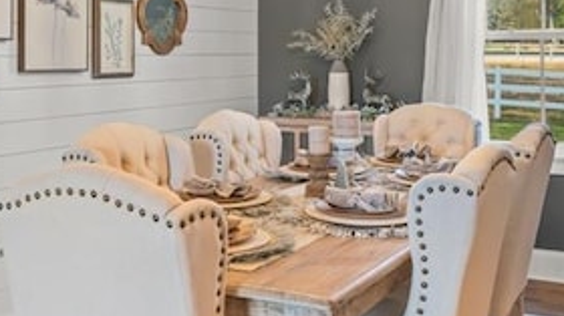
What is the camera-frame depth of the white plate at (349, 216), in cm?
264.1
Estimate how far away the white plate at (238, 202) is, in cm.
288.3
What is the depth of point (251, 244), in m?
2.309
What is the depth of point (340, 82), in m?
5.266
